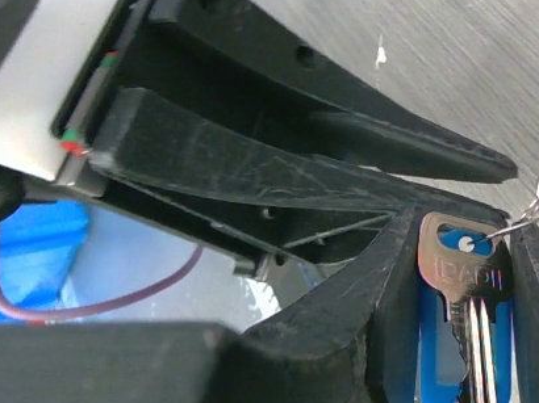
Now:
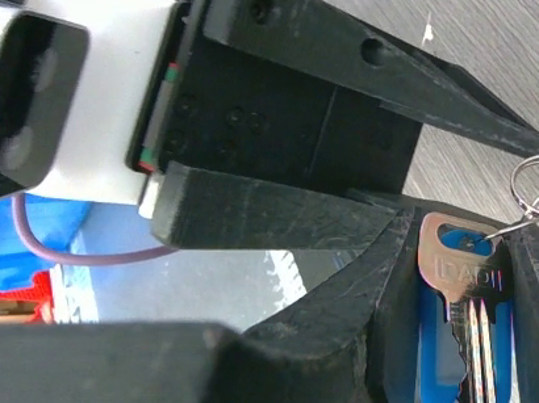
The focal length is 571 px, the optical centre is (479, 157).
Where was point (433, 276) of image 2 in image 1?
moved
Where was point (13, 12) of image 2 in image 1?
moved
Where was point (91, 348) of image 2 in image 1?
on the gripper
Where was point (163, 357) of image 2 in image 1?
on the gripper
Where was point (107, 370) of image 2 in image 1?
on the gripper
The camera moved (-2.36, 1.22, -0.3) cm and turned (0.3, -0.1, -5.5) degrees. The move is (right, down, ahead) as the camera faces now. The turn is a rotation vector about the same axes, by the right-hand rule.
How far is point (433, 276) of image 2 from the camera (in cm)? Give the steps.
Same point in image 1: it moved, so can't triangulate
Estimated depth ~ 12.5 cm
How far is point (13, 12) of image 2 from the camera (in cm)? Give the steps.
Same point in image 1: it moved, so can't triangulate
Estimated depth ~ 10.7 cm
